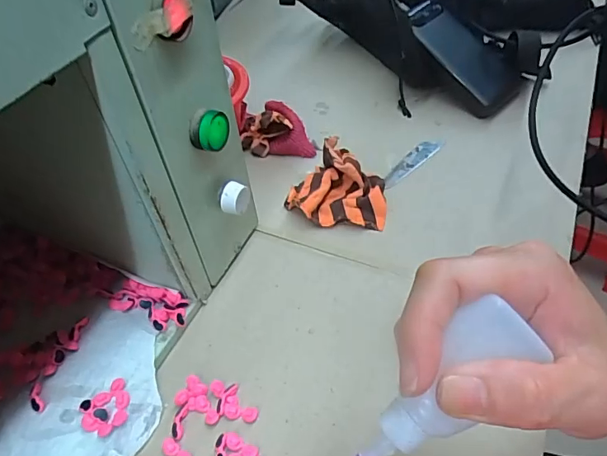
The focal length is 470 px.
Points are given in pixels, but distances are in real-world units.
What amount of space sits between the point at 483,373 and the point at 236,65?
46.0 cm

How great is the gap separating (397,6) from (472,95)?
0.143 meters

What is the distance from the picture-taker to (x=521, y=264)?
0.558 feet

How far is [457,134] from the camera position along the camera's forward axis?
54.4cm

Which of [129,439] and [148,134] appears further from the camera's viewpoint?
[129,439]

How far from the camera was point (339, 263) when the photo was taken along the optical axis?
0.426 metres

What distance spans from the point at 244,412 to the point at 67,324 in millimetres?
160

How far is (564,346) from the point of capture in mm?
166

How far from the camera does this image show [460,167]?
51.0cm

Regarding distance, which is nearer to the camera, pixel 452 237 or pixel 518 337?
pixel 518 337

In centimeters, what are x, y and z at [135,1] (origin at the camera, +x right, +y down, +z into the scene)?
(-8.9, -12.0, 25.2)

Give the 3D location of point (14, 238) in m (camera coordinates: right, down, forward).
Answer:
(-0.267, 0.010, 0.433)

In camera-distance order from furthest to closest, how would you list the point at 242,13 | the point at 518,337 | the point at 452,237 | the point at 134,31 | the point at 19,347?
the point at 242,13 > the point at 452,237 > the point at 19,347 > the point at 134,31 > the point at 518,337

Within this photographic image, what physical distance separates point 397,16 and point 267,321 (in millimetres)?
411

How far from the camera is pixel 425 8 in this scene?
0.584 metres

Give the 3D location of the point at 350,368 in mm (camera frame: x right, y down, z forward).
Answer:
(36, 106, 355)

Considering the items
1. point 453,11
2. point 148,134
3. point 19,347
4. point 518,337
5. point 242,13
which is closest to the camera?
point 518,337

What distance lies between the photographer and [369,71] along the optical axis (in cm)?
65.5

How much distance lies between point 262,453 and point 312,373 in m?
0.067

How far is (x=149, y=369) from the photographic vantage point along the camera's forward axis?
353 mm

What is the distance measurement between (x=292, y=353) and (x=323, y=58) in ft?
1.590

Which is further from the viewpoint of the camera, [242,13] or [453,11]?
[242,13]

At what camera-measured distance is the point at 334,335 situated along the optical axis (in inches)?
14.82
